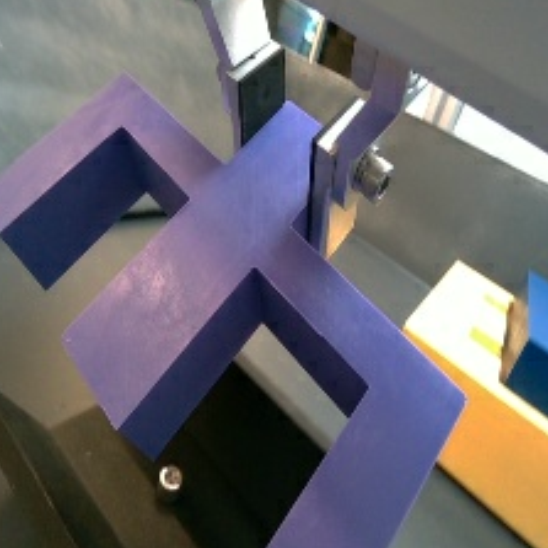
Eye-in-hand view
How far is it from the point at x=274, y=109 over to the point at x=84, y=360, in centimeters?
Approximately 9.2 cm.
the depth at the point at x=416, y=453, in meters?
Approximately 0.092 m.
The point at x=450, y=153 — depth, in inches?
Approximately 19.7 in.
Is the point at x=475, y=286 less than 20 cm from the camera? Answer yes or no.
No.
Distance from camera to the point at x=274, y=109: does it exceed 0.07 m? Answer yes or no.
Yes.
